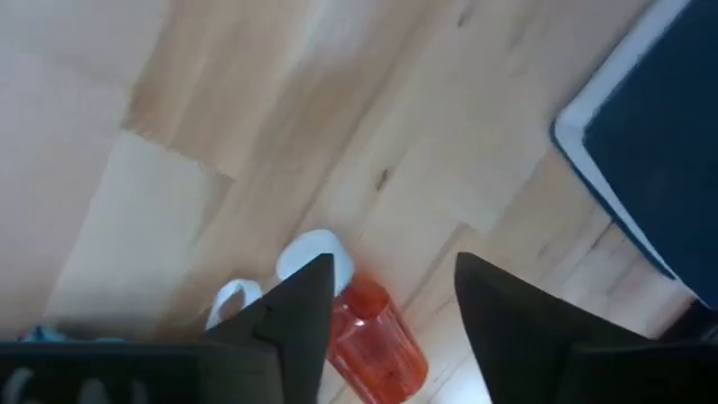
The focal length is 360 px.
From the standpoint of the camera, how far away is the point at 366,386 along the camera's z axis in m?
0.192

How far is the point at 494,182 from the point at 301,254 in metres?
0.106

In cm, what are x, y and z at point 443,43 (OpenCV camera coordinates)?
(3.5, -6.8, 15.3)

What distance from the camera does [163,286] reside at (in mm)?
164

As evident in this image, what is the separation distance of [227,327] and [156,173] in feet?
0.343

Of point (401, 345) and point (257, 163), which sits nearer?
point (257, 163)

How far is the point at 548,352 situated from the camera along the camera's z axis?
61mm

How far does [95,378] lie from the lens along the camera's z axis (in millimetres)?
35

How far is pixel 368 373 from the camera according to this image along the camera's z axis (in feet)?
0.618

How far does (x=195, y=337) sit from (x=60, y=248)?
0.234 feet

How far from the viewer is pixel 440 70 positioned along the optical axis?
15.7cm

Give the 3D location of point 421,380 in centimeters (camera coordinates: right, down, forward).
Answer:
(3.4, 9.9, 20.2)

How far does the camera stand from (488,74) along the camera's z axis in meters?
0.164

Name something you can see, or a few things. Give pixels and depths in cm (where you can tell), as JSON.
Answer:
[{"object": "red bottle", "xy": [378, 338], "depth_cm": 18.2}, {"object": "white cap", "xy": [313, 256]}]

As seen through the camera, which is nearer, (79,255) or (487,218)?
(79,255)

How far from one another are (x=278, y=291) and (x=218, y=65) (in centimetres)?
9.5

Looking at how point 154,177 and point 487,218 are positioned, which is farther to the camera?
point 487,218

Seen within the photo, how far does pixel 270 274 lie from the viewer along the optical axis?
0.581 feet
